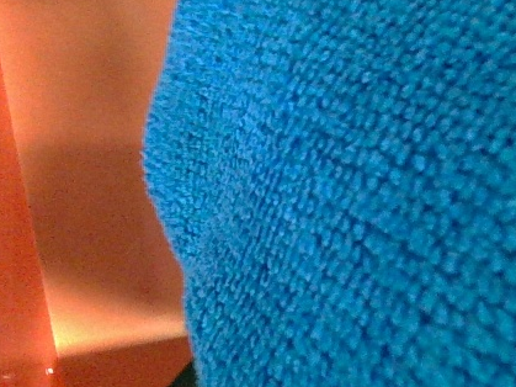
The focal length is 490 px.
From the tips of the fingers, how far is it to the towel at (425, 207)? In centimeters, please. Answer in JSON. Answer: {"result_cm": 5}
